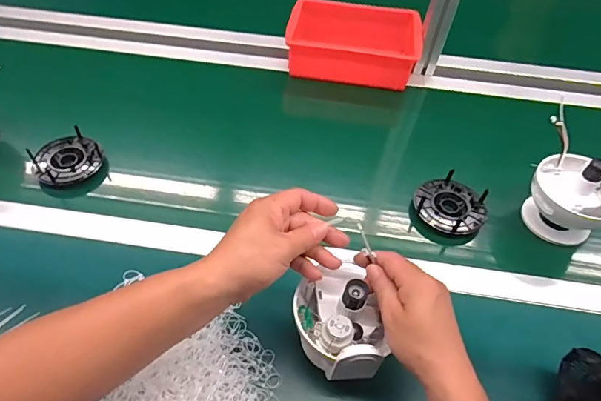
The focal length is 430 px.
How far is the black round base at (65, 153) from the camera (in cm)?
65.1
